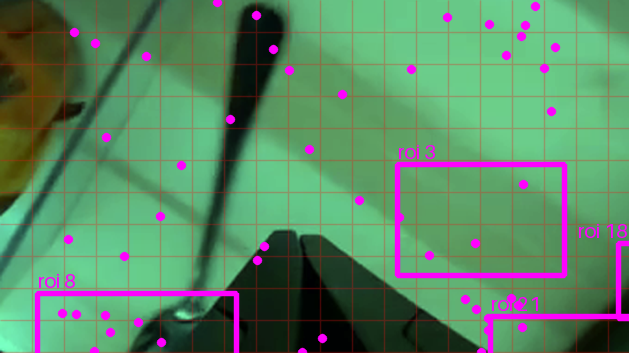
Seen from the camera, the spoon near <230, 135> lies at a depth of twenty-one centimetres.
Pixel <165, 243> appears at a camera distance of twenty-two centimetres.
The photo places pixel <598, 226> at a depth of twenty-two centimetres.
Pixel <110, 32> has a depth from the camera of twenty centimetres.
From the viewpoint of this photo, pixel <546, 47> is twenty centimetres away.
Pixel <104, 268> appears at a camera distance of twenty-three centimetres.
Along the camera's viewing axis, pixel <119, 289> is twenty-three centimetres out.
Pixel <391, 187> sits twenty-two centimetres from the camera.
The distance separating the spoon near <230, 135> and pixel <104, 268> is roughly seven centimetres.
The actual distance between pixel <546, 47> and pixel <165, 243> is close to fifteen centimetres.
